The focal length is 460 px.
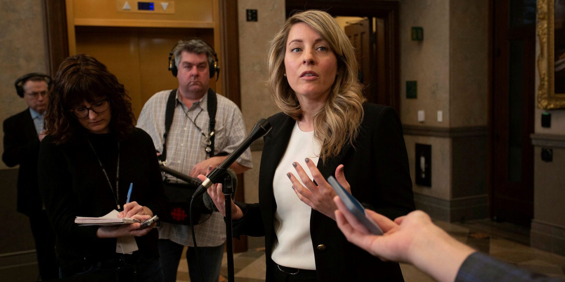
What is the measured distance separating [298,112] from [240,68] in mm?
2784

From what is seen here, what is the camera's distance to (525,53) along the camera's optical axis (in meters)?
4.84

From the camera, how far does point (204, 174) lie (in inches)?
96.2

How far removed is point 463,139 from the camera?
5219mm

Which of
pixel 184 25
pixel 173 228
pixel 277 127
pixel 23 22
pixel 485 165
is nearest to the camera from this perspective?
pixel 277 127

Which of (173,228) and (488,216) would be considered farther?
(488,216)

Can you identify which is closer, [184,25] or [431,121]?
[184,25]

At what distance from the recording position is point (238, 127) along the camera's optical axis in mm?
2654

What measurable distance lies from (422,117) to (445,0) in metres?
1.34

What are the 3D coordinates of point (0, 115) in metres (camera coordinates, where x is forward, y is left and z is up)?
(3.60, 2.19, 0.20)

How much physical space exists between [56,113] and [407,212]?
4.22 ft

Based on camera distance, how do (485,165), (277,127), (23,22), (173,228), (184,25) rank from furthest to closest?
(485,165)
(184,25)
(23,22)
(173,228)
(277,127)

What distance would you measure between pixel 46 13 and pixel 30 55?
0.36 meters

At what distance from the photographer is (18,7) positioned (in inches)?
142

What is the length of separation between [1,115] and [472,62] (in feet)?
15.3

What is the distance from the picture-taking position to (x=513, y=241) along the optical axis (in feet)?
14.7

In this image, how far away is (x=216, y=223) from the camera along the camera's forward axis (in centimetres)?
245

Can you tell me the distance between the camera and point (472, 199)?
5.29 m

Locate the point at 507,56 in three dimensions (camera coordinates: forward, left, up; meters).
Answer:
(5.08, -2.47, 0.93)

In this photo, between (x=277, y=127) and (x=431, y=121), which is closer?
(x=277, y=127)

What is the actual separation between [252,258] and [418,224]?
11.7 feet

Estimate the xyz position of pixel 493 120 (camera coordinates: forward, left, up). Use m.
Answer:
(5.32, -2.43, 0.23)

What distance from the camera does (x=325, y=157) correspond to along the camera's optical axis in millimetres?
1404
